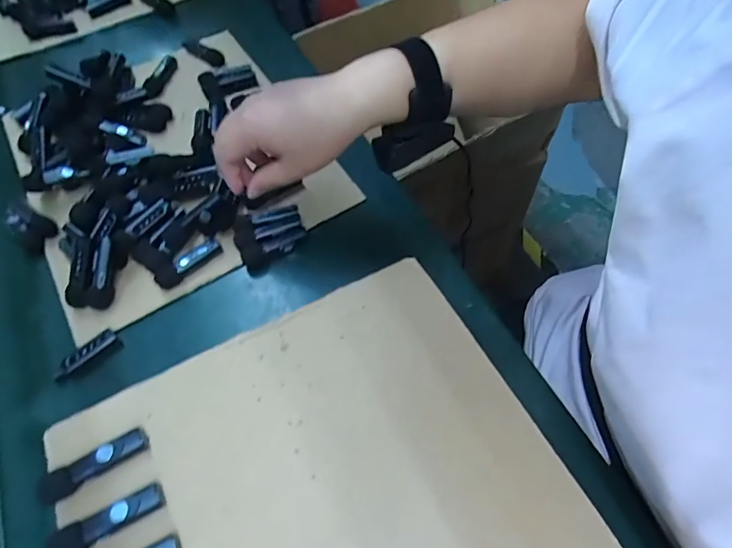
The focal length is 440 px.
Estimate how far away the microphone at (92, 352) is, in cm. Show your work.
Edge pixels: (54, 379), (119, 337)
True size across the line of sight ≈ 6.5 cm
Apparent size = sqrt((119 - 54)^2 + (379 - 337)^2) = 77 px
Distance = focal length * true size / apparent size = 440 * 6.5 / 77 = 37.1 cm
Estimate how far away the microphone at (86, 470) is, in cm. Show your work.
Edge pixels: (38, 495), (147, 435)
True size across the line of sight ≈ 7.9 cm
Apparent size = sqrt((147 - 38)^2 + (495 - 435)^2) = 124 px
Distance = focal length * true size / apparent size = 440 * 7.9 / 124 = 28.0 cm
